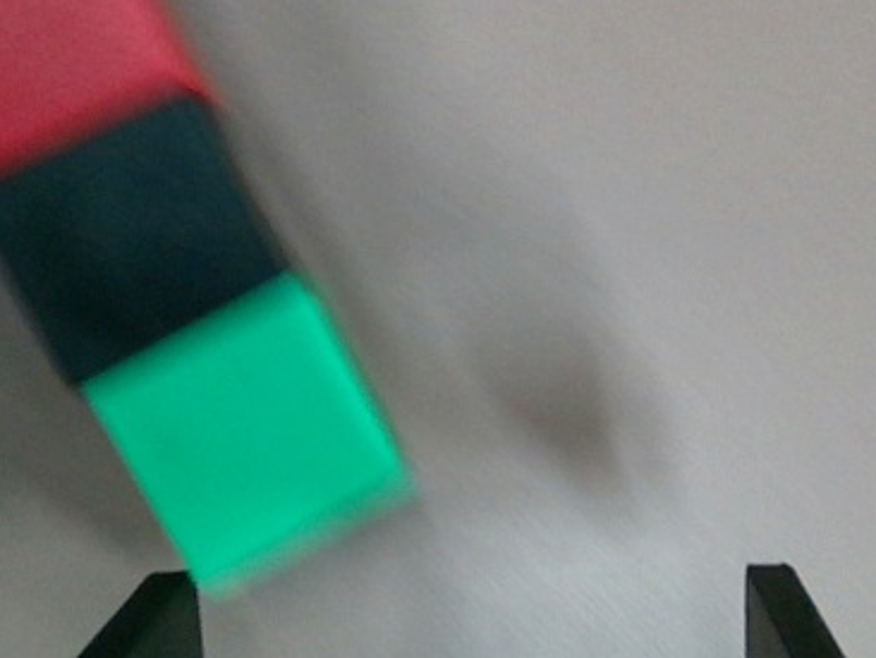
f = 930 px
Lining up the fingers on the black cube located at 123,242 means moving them 4.7 centimeters left and 6.4 centimeters up.
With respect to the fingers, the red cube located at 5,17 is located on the left.
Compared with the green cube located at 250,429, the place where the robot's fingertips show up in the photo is lower.
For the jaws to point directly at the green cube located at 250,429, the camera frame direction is up.
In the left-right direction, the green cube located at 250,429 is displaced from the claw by 3.0 centimeters left.
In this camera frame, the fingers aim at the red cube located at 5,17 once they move up.
